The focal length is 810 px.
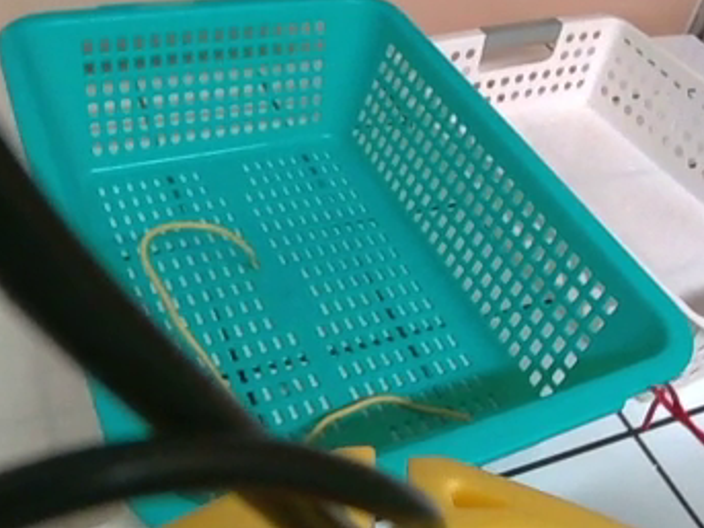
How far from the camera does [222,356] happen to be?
0.451 meters

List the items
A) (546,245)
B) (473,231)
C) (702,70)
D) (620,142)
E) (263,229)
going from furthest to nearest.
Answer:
(702,70)
(620,142)
(263,229)
(473,231)
(546,245)

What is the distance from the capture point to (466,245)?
496 millimetres

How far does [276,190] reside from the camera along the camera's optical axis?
556 millimetres

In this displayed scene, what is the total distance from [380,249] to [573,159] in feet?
0.677

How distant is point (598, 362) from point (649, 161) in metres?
0.306

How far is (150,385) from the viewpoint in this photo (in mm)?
51

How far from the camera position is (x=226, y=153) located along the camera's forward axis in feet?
1.883

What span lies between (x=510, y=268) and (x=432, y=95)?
5.02 inches

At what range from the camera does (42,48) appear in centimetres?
47.2

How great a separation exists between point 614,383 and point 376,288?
0.189 meters

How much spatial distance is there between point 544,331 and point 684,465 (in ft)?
0.356

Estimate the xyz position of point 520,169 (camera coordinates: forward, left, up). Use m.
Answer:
(0.455, -0.095, 0.054)

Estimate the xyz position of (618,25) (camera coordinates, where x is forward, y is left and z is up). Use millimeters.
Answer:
(654, -222, 197)

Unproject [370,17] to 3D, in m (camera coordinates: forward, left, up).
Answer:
(0.556, -0.013, 0.172)

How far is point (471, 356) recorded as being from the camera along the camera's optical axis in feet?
1.575

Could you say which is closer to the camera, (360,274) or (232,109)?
(360,274)

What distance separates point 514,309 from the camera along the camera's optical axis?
1.526ft

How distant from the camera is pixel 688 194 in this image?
633 mm

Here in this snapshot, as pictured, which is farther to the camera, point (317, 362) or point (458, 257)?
point (458, 257)

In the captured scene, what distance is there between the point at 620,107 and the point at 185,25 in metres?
0.376

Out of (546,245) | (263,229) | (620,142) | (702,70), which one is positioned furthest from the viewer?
(702,70)

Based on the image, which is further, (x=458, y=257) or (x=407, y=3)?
(x=407, y=3)
